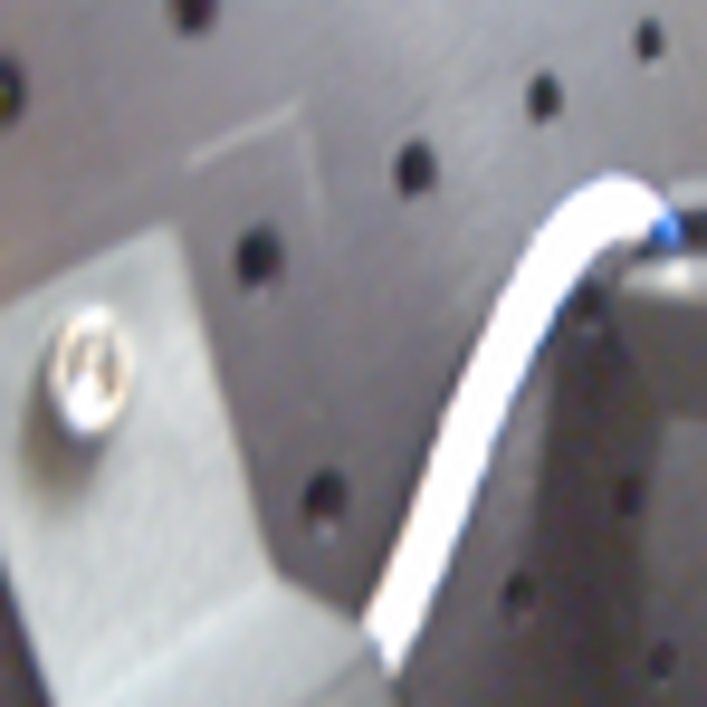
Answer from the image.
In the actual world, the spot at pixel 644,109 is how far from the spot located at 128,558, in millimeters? about 97 millimetres
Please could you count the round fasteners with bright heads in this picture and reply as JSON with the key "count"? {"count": 1}
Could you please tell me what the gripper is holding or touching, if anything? Nothing that can be seen
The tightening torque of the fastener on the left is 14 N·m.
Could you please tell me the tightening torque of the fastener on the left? The tightening torque of the fastener on the left is 14 N·m.
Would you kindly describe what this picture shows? A blurry close-up shows a dark grey surface dotted with holes, a pale grey angled piece fastened to it, and a curved white cable-like strand.
